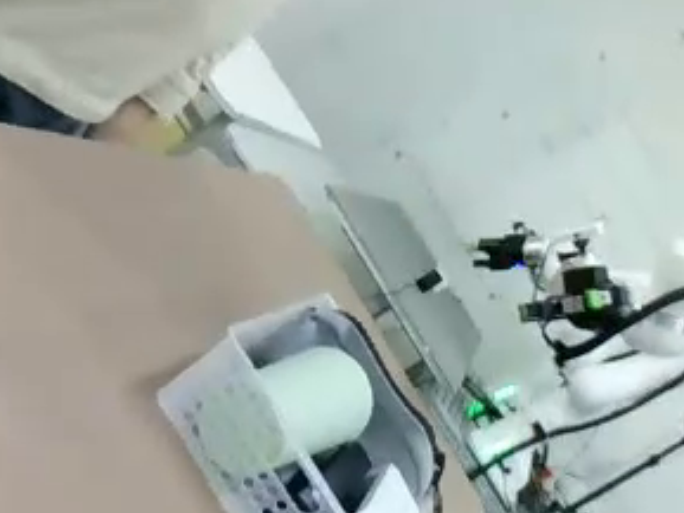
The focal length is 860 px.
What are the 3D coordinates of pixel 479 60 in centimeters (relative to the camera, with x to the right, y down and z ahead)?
(58.3, -84.0, 356.6)

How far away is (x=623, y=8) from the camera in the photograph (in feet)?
11.144

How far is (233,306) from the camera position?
2.585 feet

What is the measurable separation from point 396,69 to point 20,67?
311.4 centimetres

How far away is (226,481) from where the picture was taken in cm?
56.1

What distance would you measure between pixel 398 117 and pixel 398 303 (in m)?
1.802

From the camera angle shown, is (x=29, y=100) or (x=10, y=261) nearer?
(x=10, y=261)

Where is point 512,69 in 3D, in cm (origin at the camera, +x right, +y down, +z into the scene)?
(71.8, -79.6, 353.3)

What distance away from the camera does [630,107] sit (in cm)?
342.5

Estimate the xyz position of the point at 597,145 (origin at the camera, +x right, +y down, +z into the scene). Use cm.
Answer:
(106.5, -47.7, 347.2)

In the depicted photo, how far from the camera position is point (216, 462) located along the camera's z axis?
56.0 centimetres

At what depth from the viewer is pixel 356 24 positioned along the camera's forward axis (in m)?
3.671

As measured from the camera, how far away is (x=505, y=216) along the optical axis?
11.812ft

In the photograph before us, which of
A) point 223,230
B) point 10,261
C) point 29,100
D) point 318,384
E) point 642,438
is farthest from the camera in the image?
point 642,438

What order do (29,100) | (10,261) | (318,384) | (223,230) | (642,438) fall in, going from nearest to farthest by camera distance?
(10,261)
(318,384)
(29,100)
(223,230)
(642,438)

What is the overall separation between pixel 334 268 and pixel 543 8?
104.31 inches

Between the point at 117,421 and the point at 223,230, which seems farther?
the point at 223,230

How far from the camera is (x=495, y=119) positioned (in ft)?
11.724

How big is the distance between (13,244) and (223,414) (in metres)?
0.176

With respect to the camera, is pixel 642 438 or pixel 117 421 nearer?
pixel 117 421

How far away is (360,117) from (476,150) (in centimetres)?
52.2

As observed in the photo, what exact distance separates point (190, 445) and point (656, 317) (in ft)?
2.788

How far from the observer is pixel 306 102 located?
3.760 metres
